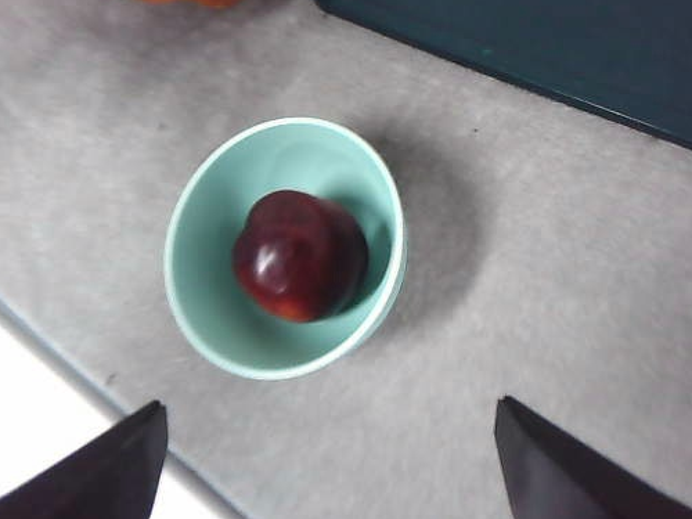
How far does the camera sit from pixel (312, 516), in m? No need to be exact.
Depth: 0.30 meters.

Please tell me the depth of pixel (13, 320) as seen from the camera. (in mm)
I'd say 411 millimeters.

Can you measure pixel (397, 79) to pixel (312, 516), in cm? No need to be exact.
Roughly 23 centimeters in a straight line.

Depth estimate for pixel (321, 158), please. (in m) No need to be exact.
I'd estimate 0.31 meters.

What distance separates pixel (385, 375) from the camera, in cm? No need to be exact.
About 31 centimeters.

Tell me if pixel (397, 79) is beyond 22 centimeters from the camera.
yes

